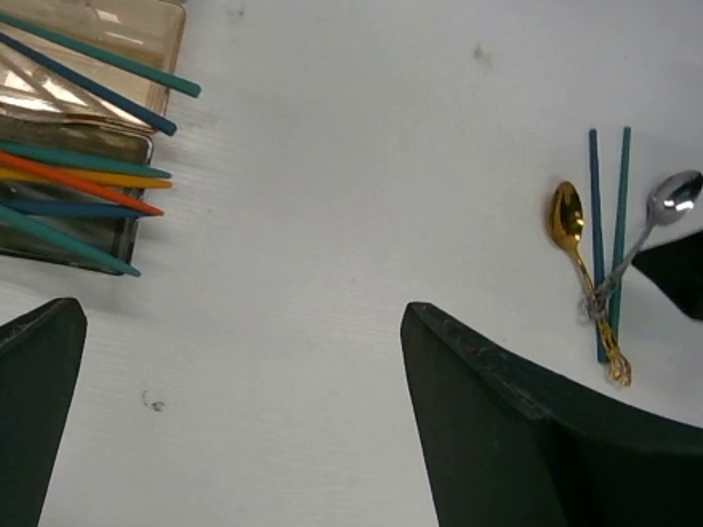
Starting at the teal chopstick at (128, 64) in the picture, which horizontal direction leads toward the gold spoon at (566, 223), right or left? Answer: Right.
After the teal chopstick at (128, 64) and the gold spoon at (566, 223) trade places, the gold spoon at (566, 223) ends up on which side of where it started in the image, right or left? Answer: Left.
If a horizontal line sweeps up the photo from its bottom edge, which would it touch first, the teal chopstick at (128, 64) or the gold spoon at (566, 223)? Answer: The gold spoon.
